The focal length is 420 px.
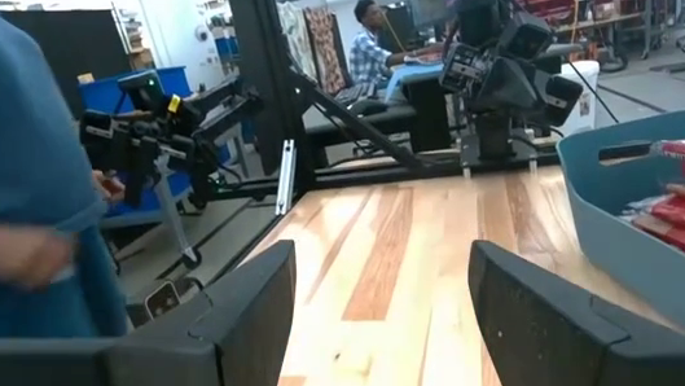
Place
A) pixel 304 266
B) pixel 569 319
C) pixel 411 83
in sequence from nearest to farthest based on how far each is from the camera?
pixel 569 319 → pixel 304 266 → pixel 411 83

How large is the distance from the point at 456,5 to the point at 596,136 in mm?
263

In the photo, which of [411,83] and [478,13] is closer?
[478,13]

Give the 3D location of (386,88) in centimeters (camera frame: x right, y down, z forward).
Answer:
(13.4, -31.9, 128.2)

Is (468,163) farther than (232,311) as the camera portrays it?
Yes

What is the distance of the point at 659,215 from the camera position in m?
0.343

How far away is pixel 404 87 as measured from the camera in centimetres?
115.1

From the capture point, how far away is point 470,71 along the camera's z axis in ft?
1.765

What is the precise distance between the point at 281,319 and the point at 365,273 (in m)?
0.421

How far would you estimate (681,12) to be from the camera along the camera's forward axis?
3.956 metres

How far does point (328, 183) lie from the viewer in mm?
840

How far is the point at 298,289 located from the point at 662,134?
1.429ft

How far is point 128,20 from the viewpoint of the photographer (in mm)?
3241

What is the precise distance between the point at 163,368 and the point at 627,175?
1.717ft

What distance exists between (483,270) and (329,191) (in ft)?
2.391

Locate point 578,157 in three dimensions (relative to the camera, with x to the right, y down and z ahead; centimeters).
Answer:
(24.9, -3.8, 44.2)

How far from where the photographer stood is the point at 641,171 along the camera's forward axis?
450 mm

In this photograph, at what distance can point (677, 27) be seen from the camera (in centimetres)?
402.0

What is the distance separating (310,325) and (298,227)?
0.270 metres

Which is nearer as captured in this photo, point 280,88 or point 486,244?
point 486,244

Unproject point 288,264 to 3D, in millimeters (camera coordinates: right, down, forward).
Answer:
(-12, 16, 93)

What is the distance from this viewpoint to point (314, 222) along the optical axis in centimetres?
68.9

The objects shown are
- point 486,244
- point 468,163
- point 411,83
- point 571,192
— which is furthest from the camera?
point 411,83
